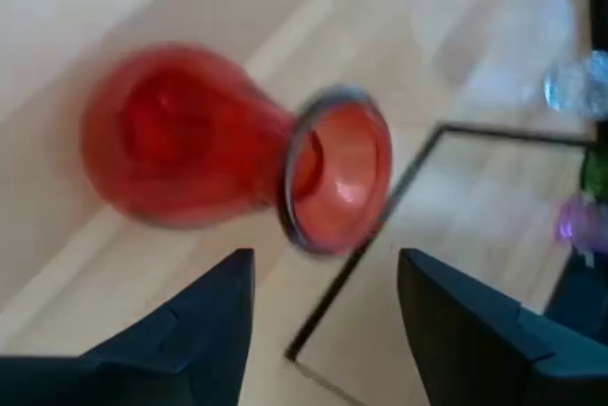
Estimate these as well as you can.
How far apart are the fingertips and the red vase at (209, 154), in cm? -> 5.2
